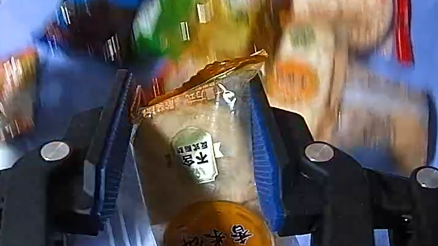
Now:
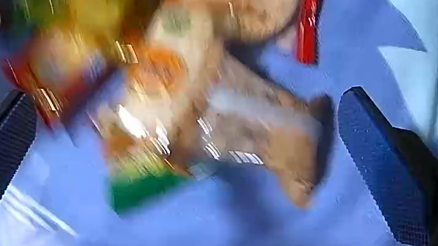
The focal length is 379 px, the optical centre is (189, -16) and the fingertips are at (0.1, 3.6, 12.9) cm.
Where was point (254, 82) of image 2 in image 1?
[375, 81]
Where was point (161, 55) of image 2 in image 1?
[294, 67]
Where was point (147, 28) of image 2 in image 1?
[277, 45]
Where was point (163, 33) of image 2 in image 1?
[291, 48]
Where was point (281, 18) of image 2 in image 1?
[381, 27]
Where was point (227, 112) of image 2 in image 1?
[358, 108]
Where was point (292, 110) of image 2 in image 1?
[408, 101]
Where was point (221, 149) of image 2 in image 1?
[356, 138]
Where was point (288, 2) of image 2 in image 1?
[386, 12]
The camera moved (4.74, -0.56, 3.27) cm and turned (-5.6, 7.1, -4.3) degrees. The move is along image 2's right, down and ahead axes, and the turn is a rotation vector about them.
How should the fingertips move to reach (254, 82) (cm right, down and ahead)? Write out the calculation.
Same point in image 1: (375, 81)
Lens distortion: too large to triangulate
Depth ≈ 17.6 cm
Right of the camera ≈ 3.1 cm
Down from the camera ≈ 4.7 cm
Offset = (right, down, depth) - fingertips = (3.1, 4.7, 17.6) - (0.1, 3.6, 12.9) = (3.0, 1.1, 4.7) cm
Between the fingers? no
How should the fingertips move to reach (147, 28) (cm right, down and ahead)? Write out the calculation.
Same point in image 1: (277, 45)
Lens distortion: small
Corrected for the turn = (277, 45) rotated by (5.6, -7.1, 4.3) degrees = (225, 11)
Shift in x = 225 - 147 = 78 px
Pixels from centre = 225 - 189 = 36 px
Depth = (focal length * move right - pixels from centre * move ahead) / shift = (379 * 4.74 - 36 * 3.27) / 78 = (1796.46 - 117.72) / 78 = 1678.74 / 78 = 21.5 cm
Right of the camera = (x - centre x) * depth / focal length = (147 - 189) * 21.5 / 379 = -2.4 cm
Down from the camera = (y - centre y) * depth / focal length = (28 - (-16)) * 21.5 / 379 = 2.5 cm
Offset = (right, down, depth) - fingertips = (-2.4, 2.5, 21.5) - (0.1, 3.6, 12.9) = (-2.5, -1.1, 8.6) cm
Between the fingers? no
